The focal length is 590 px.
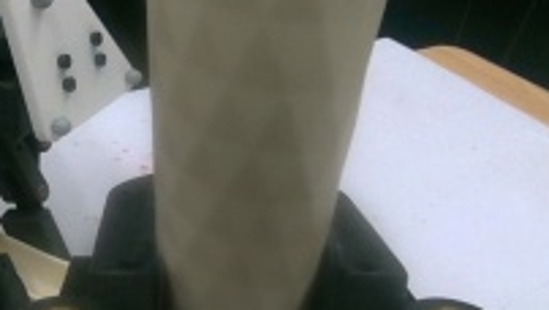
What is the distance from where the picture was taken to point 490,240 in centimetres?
36.2

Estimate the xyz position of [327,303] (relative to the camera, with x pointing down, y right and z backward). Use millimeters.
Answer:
(21, 7, -85)

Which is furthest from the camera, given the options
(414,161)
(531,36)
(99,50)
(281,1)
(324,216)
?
(531,36)

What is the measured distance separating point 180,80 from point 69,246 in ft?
0.838

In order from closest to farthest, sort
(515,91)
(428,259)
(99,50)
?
1. (99,50)
2. (428,259)
3. (515,91)

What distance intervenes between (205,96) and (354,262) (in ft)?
0.110

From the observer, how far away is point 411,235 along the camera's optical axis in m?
0.354

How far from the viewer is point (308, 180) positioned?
0.073 meters

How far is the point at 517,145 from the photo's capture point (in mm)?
458

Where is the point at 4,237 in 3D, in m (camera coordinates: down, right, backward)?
(0.037, -0.122, -0.250)

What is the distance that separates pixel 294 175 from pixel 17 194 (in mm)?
210

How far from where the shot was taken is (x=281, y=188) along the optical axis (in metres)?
0.072

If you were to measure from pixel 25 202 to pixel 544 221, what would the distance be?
12.03 inches

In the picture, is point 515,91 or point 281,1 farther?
point 515,91

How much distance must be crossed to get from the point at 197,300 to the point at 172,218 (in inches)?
0.53

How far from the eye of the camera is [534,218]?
15.27 inches

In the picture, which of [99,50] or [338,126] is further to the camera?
[99,50]

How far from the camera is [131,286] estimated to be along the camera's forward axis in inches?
3.02

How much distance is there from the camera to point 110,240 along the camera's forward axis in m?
0.085

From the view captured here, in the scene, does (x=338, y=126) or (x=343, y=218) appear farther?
(x=343, y=218)

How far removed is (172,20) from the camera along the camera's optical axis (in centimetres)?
6.3

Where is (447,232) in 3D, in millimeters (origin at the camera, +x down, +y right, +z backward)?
(46, 98, -361)

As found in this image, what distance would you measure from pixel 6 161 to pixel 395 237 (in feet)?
0.713
